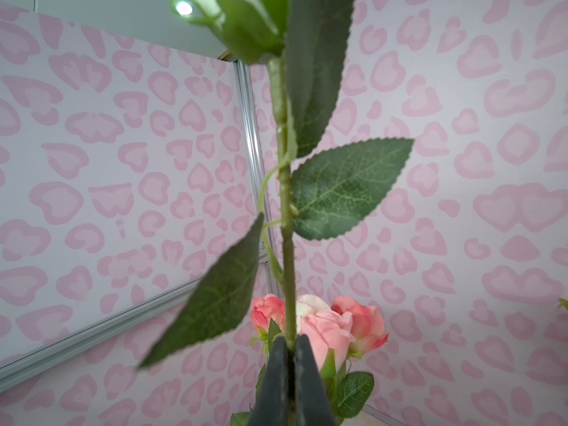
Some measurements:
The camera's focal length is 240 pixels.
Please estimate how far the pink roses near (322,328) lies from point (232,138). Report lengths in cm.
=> Best guess: 60.4 centimetres.
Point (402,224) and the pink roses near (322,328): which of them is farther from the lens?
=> point (402,224)
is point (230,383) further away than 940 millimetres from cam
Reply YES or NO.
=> NO.
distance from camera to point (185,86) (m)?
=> Estimated at 0.620 metres.
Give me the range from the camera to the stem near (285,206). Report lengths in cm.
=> 8.1 centimetres.
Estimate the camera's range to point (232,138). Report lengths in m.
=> Approximately 0.717 metres.
